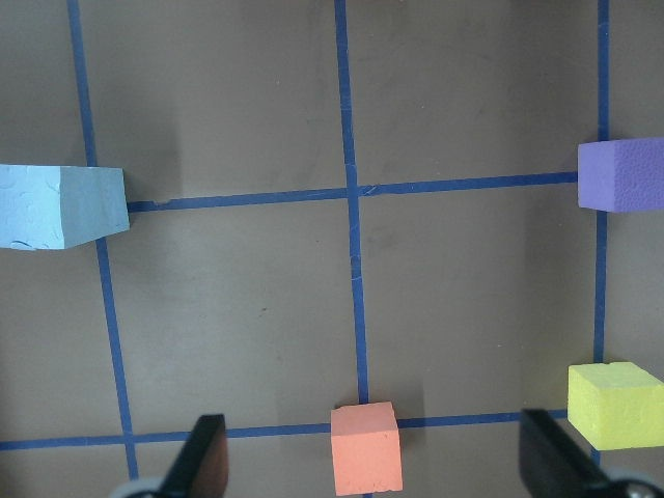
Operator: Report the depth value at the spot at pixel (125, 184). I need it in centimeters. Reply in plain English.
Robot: In camera coordinates, the spot at pixel (125, 184) has a depth of 45.7 cm.
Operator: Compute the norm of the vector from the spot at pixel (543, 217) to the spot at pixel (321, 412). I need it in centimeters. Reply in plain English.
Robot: The actual distance between the spot at pixel (543, 217) and the spot at pixel (321, 412) is close to 29.0 cm.
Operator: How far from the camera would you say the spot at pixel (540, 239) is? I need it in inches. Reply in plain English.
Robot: From the lens, the spot at pixel (540, 239) is about 18.2 in away.
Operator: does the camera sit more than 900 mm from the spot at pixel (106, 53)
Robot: No.
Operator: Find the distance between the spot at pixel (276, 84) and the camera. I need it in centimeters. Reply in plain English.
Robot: Relative to the camera, the spot at pixel (276, 84) sits at a depth of 44.2 cm.
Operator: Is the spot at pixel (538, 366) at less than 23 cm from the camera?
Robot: No.
